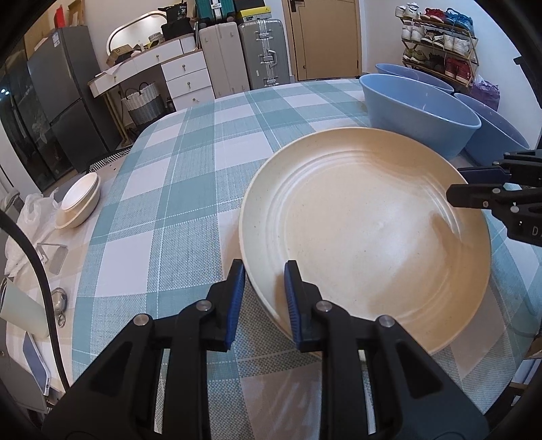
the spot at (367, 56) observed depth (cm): 213.3
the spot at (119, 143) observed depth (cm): 206.1
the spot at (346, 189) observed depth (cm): 20.9
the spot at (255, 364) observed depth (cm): 13.4
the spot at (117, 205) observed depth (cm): 30.0
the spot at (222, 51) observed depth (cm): 153.6
